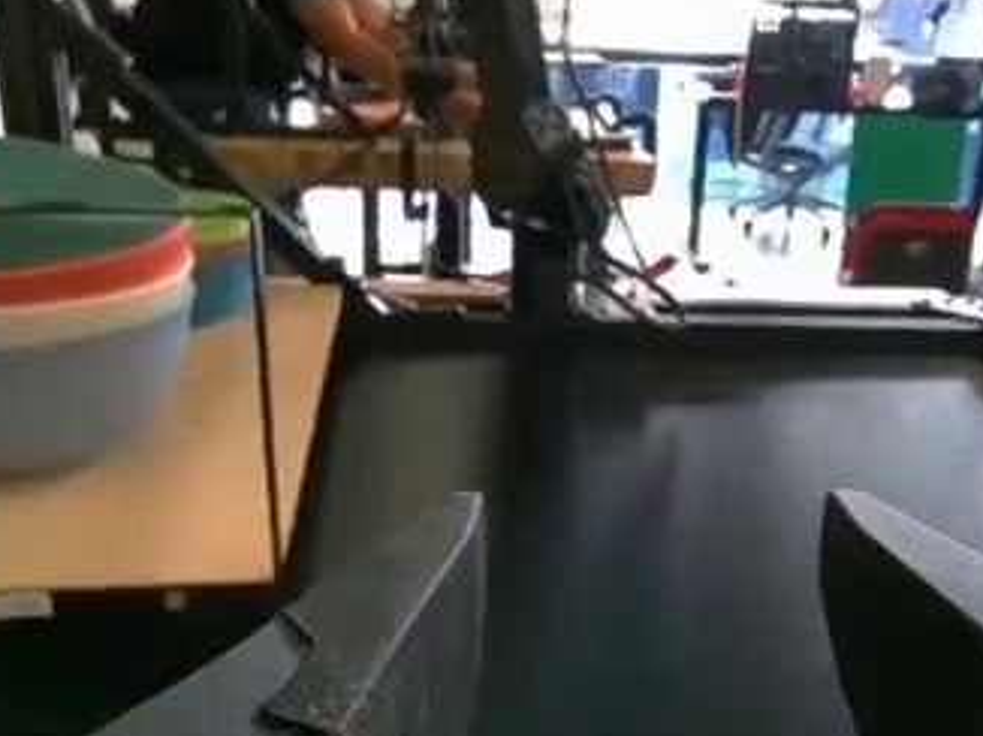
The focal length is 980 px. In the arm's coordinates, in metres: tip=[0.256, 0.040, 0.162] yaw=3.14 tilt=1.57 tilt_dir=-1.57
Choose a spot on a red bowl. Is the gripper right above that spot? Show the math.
Red bowl: at (128, 266)
Spot straight below the gripper: below the image
Offset right in the image ≈ -0.197 m
Offset up in the image ≈ 0.296 m
Image right, in the arm's axes = (cos(yaw), sin(yaw)) = (cos(3.14), sin(3.14)) = (-1.000, 0.002)
Image up, in the arm's axes = (-sin(yaw), cos(yaw)) = (-0.002, -1.000)
Move = offset right × image right + offset up × image up = -0.197 × (-1.000, 0.002) + 0.296 × (-0.002, -1.000) = (0.196, -0.296) m
Goal = tip + move = (0.256, 0.040) + (0.196, -0.296) = (0.452, -0.256) m
Distance to move = √(0.196² + (-0.296)²) = 0.355 m
Lined up (within 0.02 m)? 0.355 ≥ 0.02, so no
